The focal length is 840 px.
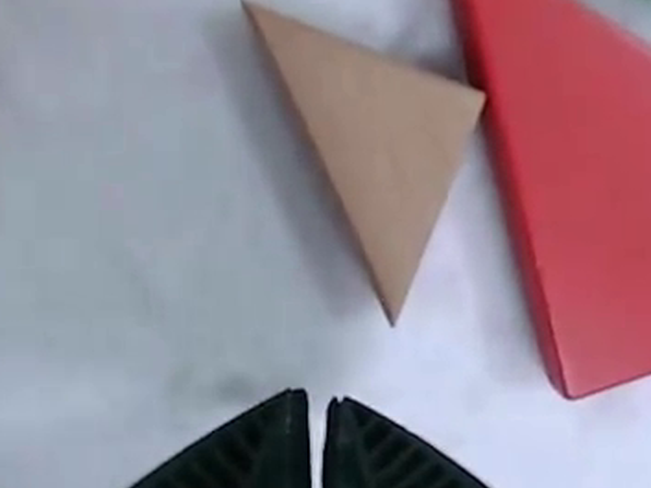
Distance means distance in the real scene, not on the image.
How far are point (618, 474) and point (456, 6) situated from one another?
8.2 centimetres

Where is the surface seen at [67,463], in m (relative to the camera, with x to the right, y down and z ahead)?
(-0.040, 0.034, 0.128)

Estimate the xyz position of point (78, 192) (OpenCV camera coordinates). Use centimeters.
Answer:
(-3.5, -0.7, 11.9)

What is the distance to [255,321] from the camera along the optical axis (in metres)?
0.127

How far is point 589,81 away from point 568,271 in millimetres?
27

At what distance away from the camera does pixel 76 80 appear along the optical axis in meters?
0.116

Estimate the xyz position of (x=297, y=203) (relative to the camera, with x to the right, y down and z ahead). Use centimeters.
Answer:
(-0.4, -0.6, 12.4)

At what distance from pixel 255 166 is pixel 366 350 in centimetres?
3.4

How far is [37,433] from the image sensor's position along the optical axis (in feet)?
0.415

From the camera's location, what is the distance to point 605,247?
12.2 cm

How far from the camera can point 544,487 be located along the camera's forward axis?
0.461 feet

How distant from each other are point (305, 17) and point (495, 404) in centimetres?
6.8

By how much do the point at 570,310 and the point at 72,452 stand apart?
0.259ft

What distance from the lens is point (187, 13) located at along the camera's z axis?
11.6 cm

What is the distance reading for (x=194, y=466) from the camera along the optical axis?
0.351 feet

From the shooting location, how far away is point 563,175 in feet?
0.391

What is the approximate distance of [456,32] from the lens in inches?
4.75
